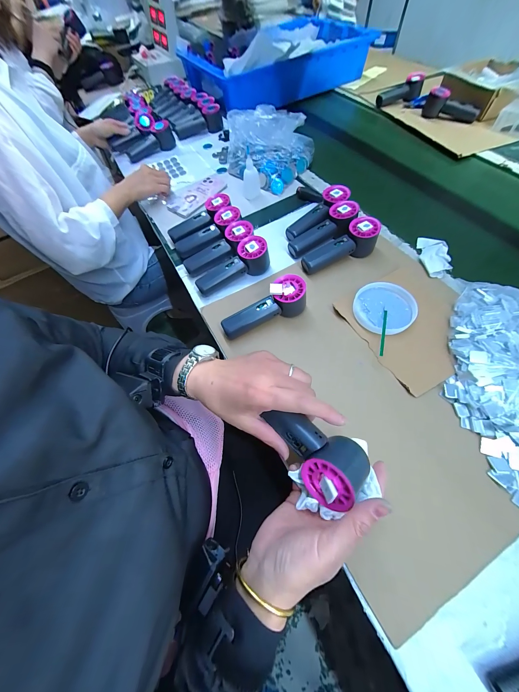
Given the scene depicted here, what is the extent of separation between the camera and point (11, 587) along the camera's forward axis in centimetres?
12.2

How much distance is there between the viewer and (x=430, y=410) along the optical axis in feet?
1.094

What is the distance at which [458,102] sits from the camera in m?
0.724

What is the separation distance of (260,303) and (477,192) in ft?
2.464

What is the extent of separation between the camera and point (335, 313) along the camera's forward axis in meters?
0.428

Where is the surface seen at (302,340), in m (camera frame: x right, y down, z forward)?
(0.075, -0.007, 0.411)

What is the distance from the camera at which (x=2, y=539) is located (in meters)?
0.125

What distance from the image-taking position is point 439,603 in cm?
23.7

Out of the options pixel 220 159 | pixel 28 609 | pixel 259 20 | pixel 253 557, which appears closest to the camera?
pixel 28 609

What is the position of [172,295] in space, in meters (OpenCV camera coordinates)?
(-0.349, -0.199, 1.003)

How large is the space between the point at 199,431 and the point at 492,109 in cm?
119.5

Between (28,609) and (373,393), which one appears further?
(373,393)

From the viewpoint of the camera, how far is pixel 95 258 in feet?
1.878

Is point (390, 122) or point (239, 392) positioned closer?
point (239, 392)

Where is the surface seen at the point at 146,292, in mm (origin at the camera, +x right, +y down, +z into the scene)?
(-368, -168, 815)

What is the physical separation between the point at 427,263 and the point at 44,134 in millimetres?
786

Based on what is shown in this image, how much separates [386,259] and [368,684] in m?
1.162

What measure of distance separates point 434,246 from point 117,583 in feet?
2.131

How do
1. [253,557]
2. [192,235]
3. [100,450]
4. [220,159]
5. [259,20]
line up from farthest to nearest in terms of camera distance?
[259,20] → [220,159] → [192,235] → [253,557] → [100,450]

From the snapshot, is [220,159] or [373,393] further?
[220,159]

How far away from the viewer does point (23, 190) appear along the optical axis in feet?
1.520

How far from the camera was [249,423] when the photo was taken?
0.869 feet

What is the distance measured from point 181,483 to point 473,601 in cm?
33.2
